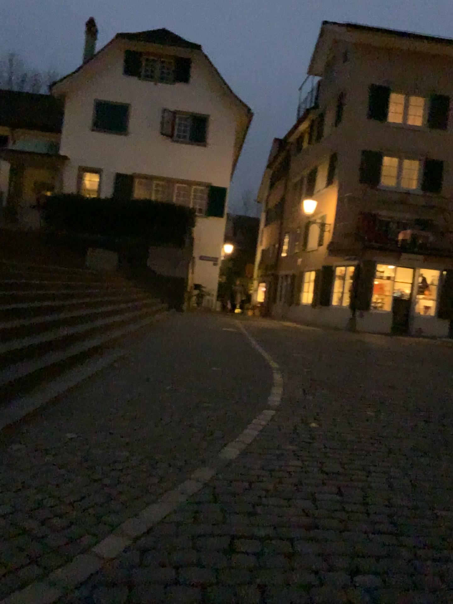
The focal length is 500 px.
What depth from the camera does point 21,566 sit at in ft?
7.17

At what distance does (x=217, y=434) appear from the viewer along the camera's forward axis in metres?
4.32

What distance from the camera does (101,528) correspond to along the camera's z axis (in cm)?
257

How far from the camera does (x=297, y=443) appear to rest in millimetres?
4242

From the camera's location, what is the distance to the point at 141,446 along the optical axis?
148 inches

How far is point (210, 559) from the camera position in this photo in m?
2.39

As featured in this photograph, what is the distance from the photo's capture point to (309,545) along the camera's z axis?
259 cm

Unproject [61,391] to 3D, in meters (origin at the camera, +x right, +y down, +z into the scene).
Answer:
(-1.56, 0.91, 4.78)

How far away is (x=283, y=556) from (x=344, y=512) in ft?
2.27

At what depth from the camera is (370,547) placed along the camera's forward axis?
2.62m

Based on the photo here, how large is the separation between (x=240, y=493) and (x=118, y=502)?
2.53 ft

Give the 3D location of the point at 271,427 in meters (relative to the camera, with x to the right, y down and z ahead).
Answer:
(0.42, 1.22, 4.67)

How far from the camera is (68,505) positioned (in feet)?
8.99

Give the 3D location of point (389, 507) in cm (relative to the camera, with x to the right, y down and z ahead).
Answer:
(102, 132, 313)
